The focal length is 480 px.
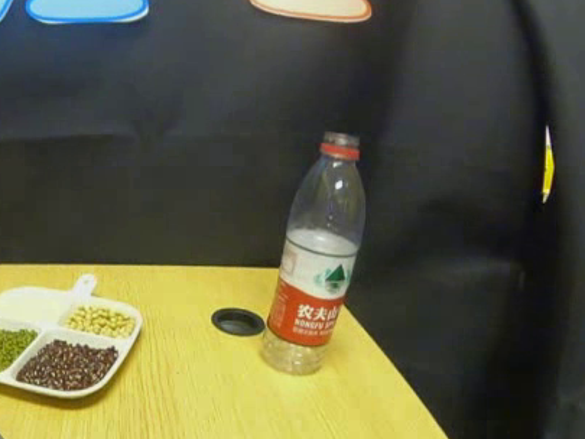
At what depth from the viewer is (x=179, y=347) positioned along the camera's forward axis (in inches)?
16.17

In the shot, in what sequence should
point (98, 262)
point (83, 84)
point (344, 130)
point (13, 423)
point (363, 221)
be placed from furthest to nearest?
1. point (344, 130)
2. point (98, 262)
3. point (83, 84)
4. point (363, 221)
5. point (13, 423)

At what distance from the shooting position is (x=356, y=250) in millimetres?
388

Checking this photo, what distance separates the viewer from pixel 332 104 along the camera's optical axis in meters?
0.638

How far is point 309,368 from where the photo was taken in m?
0.406

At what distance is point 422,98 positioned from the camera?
668 mm

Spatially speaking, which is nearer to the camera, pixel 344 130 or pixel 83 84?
pixel 83 84

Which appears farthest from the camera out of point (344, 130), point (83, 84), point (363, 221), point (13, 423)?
point (344, 130)

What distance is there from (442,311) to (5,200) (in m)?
0.671

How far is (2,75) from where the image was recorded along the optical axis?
47.9 cm

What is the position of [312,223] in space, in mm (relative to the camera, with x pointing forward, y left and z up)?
(378, -16, -3)

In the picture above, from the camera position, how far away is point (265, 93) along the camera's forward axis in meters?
0.603

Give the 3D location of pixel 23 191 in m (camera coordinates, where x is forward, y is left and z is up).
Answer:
(0.523, 0.333, 0.053)

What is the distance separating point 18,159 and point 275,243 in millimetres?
367

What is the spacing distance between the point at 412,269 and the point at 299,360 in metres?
0.365

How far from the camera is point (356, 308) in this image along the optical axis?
71.0 cm

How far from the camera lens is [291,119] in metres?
0.624

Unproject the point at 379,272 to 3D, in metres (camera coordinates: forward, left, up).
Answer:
(0.709, -0.135, -0.082)

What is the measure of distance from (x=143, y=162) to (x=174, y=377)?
328mm

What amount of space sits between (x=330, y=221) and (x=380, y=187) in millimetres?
332

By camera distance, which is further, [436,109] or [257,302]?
[436,109]

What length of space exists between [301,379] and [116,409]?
6.67 inches
